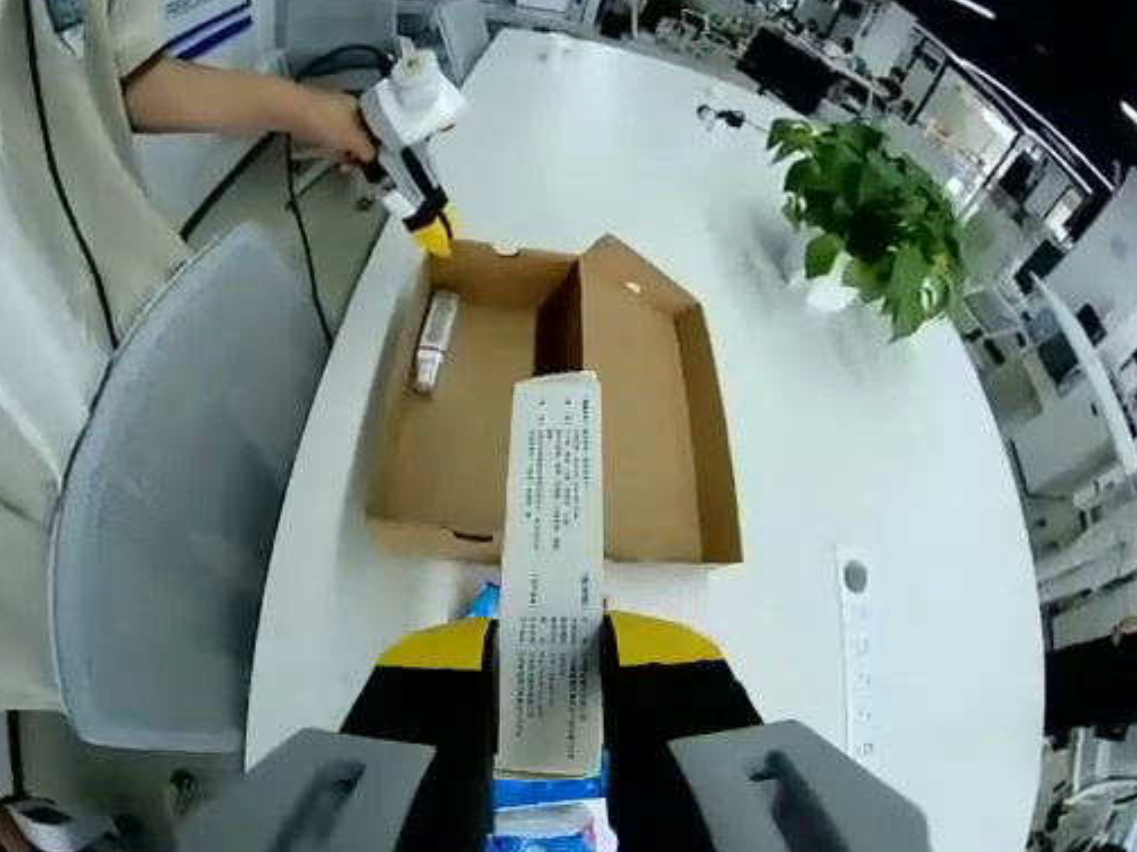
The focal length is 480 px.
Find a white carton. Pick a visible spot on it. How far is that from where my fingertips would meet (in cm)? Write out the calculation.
Where the fingertips would meet: pixel (589, 604), depth ≈ 12.8 cm
White carton: pixel (550, 710), depth ≈ 10.1 cm
Ahead = object depth - fingertip depth = 10.1 - 12.8 = -2.7 cm
Right of the fingertips ≈ -1.1 cm
Down from the fingertips ≈ 1.9 cm
Distance = √(ahead² + right² + down²) = √((-2.7)² + (-1.1)² + 1.9²) = 3.5 cm
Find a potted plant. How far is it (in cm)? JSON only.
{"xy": [887, 224], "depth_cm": 47.0}
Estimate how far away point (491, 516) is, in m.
0.404
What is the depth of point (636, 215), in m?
0.687
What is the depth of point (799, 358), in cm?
59.7
